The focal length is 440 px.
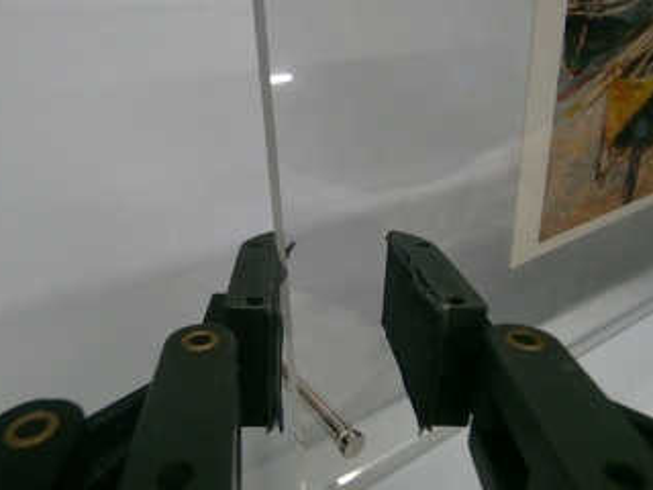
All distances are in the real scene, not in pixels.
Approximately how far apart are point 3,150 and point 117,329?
0.115 meters

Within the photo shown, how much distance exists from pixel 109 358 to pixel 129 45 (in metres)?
0.214

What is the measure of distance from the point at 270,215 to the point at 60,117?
0.410ft

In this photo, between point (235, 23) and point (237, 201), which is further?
point (235, 23)

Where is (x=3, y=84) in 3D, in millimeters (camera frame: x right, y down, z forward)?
(-177, -88, 226)

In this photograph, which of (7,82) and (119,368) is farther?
(7,82)

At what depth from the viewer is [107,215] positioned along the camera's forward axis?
191mm

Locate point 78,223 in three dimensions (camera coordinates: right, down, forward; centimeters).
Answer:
(-10.9, -0.9, 18.5)

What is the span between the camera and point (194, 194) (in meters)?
0.211

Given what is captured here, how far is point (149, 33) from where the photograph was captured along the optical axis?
28.9 cm

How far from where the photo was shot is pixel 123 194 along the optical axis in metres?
0.201

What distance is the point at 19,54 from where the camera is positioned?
0.245m

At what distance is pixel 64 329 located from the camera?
0.156 meters

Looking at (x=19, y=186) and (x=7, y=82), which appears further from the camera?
(x=7, y=82)

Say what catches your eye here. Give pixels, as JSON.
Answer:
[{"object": "metal pin", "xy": [319, 409]}]

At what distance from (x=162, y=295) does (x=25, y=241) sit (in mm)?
62

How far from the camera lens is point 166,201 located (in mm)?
205

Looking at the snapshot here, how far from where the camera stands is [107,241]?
0.602ft
